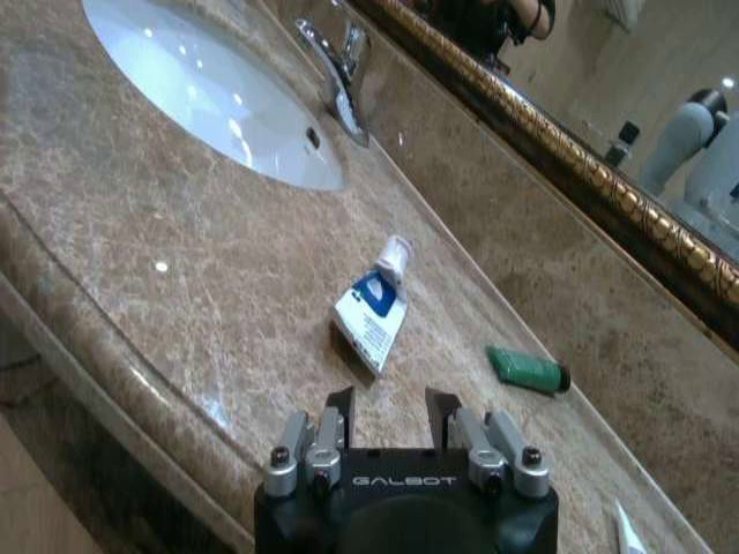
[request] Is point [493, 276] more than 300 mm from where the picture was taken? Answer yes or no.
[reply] Yes
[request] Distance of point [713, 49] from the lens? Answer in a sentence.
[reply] The distance from the camera to point [713, 49] comes out to 2111 mm.
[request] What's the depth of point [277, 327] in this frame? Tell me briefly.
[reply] The depth of point [277, 327] is 246 mm.
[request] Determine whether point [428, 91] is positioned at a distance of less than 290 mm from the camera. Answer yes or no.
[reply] No
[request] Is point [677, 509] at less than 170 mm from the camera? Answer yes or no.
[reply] No
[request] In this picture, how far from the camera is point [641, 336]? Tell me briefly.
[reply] The distance from the camera to point [641, 336] is 422 mm.
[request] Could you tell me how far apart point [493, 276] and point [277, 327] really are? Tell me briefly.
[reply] Point [493, 276] and point [277, 327] are 382 mm apart.
